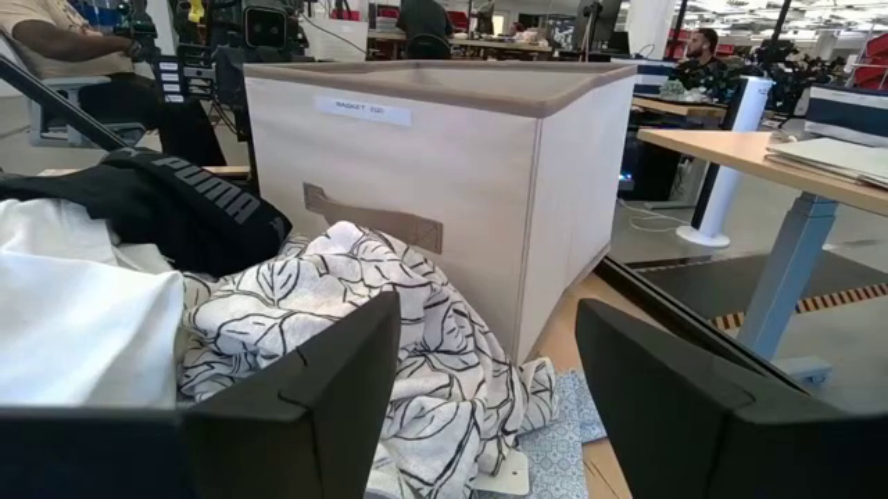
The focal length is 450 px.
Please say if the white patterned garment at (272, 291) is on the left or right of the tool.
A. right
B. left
B.
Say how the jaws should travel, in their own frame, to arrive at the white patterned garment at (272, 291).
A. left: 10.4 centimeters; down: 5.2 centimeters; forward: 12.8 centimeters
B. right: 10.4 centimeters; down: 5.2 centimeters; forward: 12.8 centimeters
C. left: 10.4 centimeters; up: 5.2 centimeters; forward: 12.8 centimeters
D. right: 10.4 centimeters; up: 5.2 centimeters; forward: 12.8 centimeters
A.
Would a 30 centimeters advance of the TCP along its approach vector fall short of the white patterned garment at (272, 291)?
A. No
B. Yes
A.
